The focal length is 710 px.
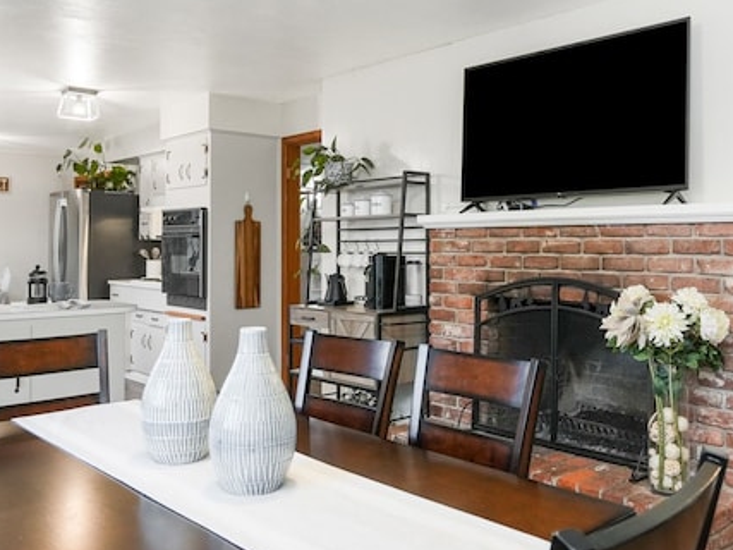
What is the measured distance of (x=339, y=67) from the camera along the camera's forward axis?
15.6ft

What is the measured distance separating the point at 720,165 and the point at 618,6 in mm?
923

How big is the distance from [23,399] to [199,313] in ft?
6.85

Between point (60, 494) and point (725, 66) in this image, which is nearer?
point (60, 494)

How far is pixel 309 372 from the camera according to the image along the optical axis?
2.21 metres

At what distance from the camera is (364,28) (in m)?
3.85

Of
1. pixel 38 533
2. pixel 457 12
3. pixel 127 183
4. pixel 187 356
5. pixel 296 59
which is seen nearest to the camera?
pixel 38 533

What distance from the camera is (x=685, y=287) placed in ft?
9.18

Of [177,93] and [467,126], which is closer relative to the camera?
[467,126]

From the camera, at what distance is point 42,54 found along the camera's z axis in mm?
4458

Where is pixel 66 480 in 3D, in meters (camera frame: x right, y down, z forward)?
(-0.63, 0.43, 1.55)

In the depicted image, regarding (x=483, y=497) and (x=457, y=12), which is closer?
(x=483, y=497)

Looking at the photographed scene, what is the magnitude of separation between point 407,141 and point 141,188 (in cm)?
376

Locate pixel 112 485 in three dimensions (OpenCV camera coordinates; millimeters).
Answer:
(-523, 434, 1515)

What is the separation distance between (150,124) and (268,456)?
6159 millimetres

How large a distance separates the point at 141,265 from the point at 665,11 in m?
5.67

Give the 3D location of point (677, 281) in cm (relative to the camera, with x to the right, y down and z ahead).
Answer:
(128, 2, 288)

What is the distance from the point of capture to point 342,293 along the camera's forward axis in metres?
4.58

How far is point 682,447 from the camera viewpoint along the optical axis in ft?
8.80

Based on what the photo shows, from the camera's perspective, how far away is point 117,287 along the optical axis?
703 centimetres

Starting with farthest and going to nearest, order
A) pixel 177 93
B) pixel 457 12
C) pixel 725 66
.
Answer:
pixel 177 93, pixel 457 12, pixel 725 66

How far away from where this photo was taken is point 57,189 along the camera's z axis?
8.88 metres

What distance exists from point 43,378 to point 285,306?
2393 millimetres
